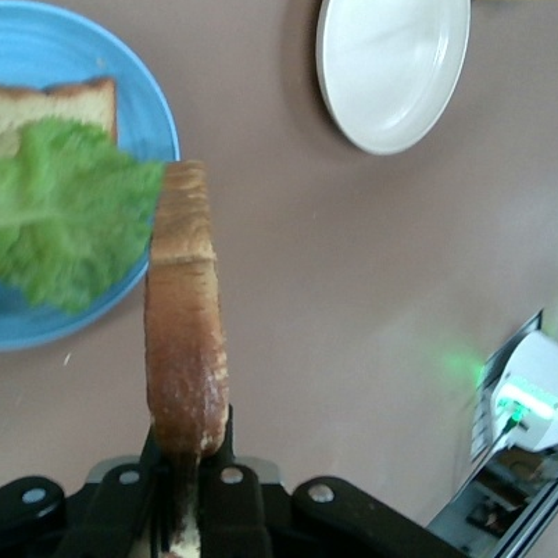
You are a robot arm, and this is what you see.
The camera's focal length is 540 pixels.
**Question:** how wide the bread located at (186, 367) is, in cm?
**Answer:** ~1.7 centimetres

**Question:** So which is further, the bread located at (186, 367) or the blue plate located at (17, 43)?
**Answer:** The blue plate

